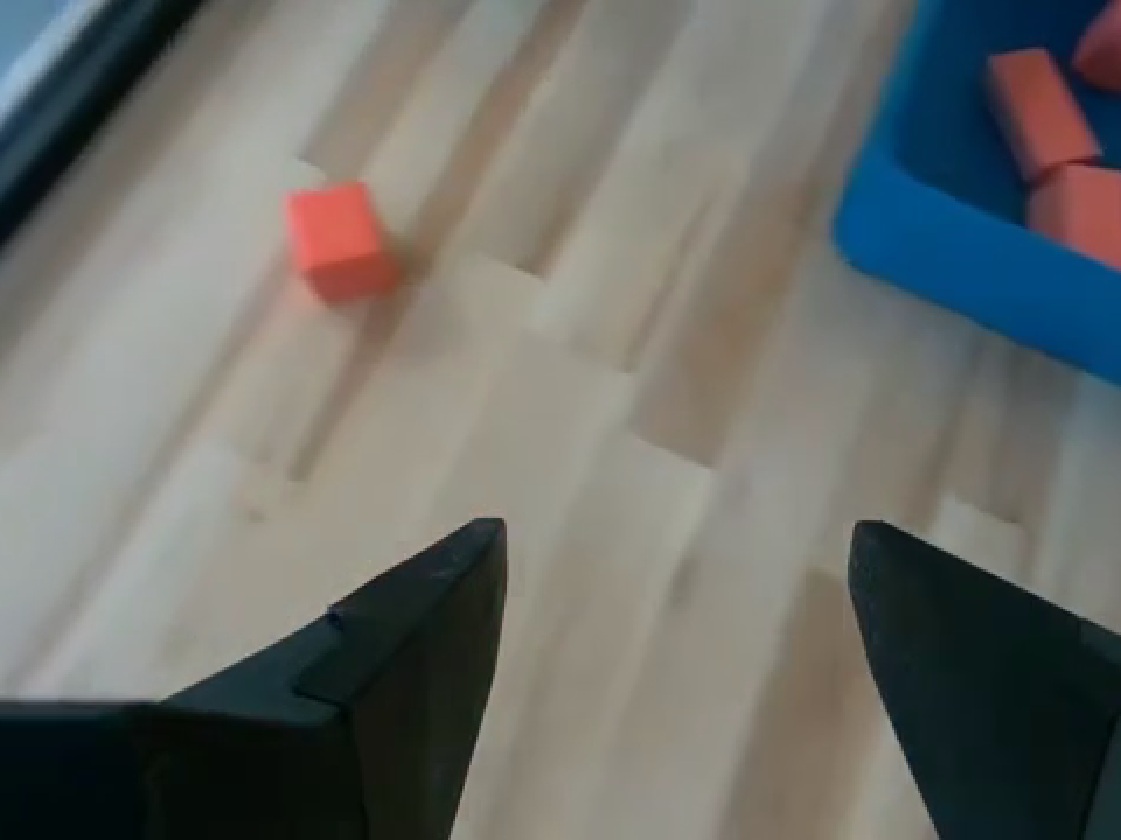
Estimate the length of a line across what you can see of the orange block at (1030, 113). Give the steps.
Physical size: about 3.2 cm
Endpoints: (1003, 127), (1071, 95)
Size in pixels = sqrt((1071 - 1003)^2 + (127 - 95)^2) = 75 px
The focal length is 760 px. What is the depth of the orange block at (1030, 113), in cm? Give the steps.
Distance from the camera = focal length * physical size / size in pixels = 760 * 3.2 / 75 = 32.4 cm
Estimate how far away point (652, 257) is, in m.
0.308
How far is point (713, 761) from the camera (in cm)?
25.9
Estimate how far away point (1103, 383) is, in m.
0.319
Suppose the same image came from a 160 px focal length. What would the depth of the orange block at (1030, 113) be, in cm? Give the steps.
Distance from the camera = focal length * physical size / size in pixels = 160 * 3.2 / 75 = 6.8 cm
